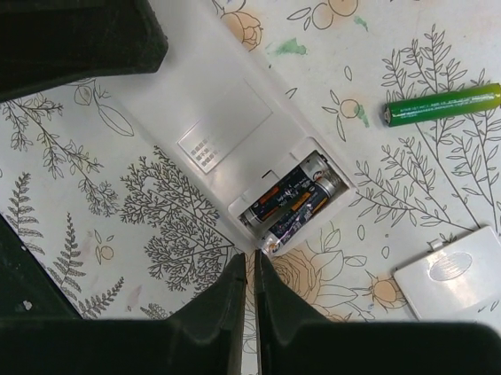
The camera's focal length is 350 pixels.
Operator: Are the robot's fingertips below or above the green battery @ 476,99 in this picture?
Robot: below
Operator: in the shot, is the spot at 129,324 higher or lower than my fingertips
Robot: lower
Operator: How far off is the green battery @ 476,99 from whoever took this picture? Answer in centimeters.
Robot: 13.6 cm
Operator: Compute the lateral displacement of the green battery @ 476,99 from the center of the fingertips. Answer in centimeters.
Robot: 9.0 cm to the right
